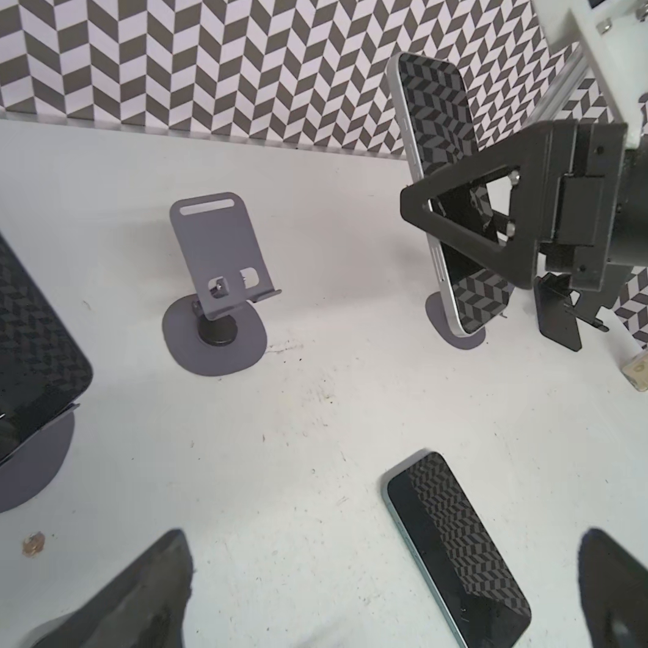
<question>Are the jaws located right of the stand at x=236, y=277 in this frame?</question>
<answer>Yes.</answer>
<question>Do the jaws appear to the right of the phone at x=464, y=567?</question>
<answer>No.</answer>
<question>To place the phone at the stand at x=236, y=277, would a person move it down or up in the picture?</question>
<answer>Up.</answer>
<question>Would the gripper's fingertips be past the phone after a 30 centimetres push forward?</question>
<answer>Yes.</answer>
